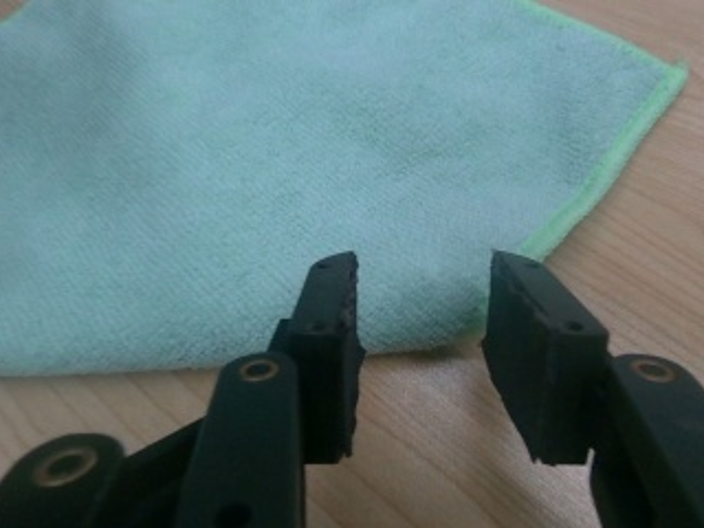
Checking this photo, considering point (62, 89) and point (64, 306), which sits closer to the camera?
point (64, 306)

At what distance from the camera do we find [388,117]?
16.2 cm

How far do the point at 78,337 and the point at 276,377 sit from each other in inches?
3.37

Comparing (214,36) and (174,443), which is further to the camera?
(214,36)

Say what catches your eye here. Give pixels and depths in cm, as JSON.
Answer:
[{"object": "cloth", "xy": [247, 166], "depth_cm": 16.3}]

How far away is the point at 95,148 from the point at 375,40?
0.358 feet

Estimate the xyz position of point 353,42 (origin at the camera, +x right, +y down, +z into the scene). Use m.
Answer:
(0.001, -0.084, 0.181)

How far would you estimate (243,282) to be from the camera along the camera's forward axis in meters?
0.13

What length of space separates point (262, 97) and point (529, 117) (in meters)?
0.09

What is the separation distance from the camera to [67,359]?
12.9cm

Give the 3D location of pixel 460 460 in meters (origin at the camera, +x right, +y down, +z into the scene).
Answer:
(0.027, 0.049, 0.116)

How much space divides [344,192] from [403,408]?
66 mm

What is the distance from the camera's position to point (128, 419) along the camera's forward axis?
13.5 cm

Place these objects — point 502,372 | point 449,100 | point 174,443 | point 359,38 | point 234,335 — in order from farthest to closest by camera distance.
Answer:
point 359,38
point 449,100
point 234,335
point 502,372
point 174,443

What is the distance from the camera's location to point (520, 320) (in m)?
0.08

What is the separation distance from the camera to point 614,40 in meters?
0.17

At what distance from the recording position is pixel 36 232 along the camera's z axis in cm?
16.2

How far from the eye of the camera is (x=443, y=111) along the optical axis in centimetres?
15.9
